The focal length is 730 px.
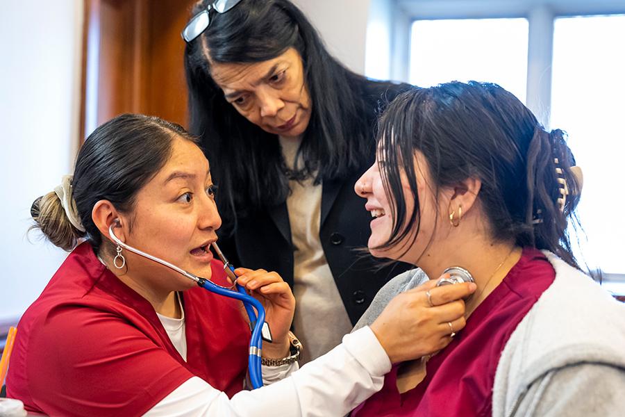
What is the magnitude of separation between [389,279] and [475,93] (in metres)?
0.67

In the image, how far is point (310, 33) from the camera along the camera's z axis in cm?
185

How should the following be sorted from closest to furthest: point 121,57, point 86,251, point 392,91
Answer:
point 86,251
point 392,91
point 121,57

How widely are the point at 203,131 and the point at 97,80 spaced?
888mm

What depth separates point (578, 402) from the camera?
3.12 ft

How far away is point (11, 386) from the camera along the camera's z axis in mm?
1354

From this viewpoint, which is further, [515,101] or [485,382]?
[515,101]

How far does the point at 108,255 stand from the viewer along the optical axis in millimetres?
1493

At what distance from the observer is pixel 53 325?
1.30 m

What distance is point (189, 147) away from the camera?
5.05 ft

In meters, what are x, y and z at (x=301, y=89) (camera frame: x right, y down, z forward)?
(-0.03, -0.30, 1.82)

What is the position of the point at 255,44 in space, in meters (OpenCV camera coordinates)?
(-0.13, -0.39, 1.73)

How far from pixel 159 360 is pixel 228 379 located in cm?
32

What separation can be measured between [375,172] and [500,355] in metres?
0.44

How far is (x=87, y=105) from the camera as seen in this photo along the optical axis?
8.60 ft

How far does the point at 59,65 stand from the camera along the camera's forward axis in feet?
8.35

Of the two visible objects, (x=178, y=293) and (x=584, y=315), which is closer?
(x=584, y=315)

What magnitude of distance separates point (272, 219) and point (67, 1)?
1.27m

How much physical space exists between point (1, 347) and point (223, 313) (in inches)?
37.6

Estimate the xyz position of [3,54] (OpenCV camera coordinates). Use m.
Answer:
(-0.97, -0.48, 2.30)

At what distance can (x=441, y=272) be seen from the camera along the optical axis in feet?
4.43

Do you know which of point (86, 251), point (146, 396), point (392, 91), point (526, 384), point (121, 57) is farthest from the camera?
point (121, 57)

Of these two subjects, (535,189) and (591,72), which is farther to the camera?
(591,72)
